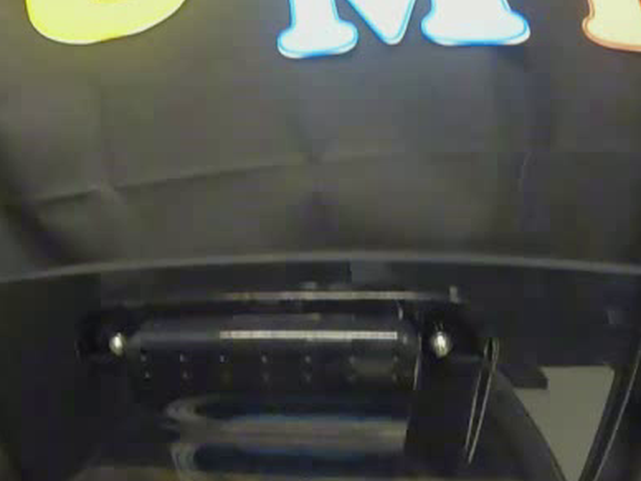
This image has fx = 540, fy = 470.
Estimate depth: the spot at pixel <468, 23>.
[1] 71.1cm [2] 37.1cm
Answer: [1] 71.1cm
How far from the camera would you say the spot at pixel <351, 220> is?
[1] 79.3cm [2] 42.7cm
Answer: [1] 79.3cm
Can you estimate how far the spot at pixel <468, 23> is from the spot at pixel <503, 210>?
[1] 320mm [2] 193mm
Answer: [1] 320mm
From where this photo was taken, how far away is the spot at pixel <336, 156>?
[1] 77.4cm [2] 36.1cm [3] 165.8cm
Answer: [1] 77.4cm
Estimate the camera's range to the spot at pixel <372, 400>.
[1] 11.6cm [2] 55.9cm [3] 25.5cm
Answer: [3] 25.5cm
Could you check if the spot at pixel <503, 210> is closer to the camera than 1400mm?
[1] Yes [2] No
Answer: [1] Yes
